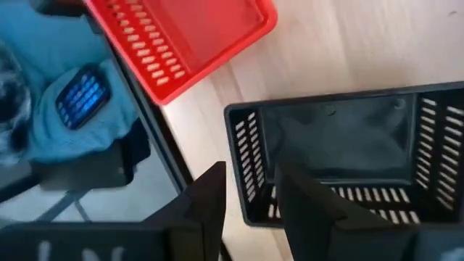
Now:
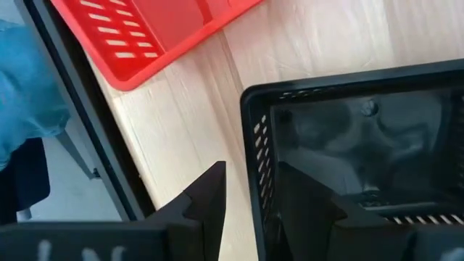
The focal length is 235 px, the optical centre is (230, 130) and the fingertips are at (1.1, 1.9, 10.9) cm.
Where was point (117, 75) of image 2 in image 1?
[158, 96]
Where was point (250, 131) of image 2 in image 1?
[231, 133]
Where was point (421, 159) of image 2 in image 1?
[378, 146]
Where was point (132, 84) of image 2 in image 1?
[167, 101]
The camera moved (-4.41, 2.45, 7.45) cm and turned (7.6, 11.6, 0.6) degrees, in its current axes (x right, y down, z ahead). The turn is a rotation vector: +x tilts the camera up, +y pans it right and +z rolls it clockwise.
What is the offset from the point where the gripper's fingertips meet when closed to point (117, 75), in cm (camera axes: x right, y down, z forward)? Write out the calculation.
In image 1: (158, 96)
Lens distortion: small
Corrected for the turn = (158, 96) rotated by (-7.6, -11.6, -0.6) degrees = (103, 127)
Disparity in y = 127 - 75 = 52 px
Pixels from centre = 127 - 130 = -3 px
Depth = (focal length * move down - pixels from centre * move ahead) / disparity = (235 * 2.45 - (-3) * 7.45) / 52 = (575.75 - (-22.35)) / 52 = 598.1 / 52 = 11.5 cm
Right of the camera = (x - centre x) * depth / focal length = (117 - 230) * 11.5 / 235 = -5.5 cm
Down from the camera = (y - centre y) * depth / focal length = (75 - 130) * 11.5 / 235 = -2.7 cm
Offset = (right, down, depth) - fingertips = (-5.5, -2.7, 11.5) - (1.1, 1.9, 10.9) = (-6.6, -4.6, 0.6) cm
If I closed now, would that point be between the fingertips? no
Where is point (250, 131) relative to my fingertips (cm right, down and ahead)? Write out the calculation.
In image 1: (231, 133)
Lens distortion: small
Corrected for the turn = (231, 133) rotated by (-7.6, -11.6, -0.6) degrees = (183, 165)
Disparity in x = 183 - 250 = -67 px
Pixels from centre = 183 - 230 = -47 px
Depth = (focal length * move right - pixels from centre * move ahead) / disparity = (235 * (-4.41) - (-47) * 7.45) / (-67) = (-1036.35 - (-350.15)) / (-67) = -686.2 / (-67) = 10.2 cm
Right of the camera = (x - centre x) * depth / focal length = (250 - 230) * 10.2 / 235 = 0.9 cm
Down from the camera = (y - centre y) * depth / focal length = (131 - 130) * 10.2 / 235 = 0.0 cm
Offset = (right, down, depth) - fingertips = (0.9, 0.0, 10.2) - (1.1, 1.9, 10.9) = (-0.2, -1.9, -0.7) cm
If I closed now, would that point be between the fingertips? no
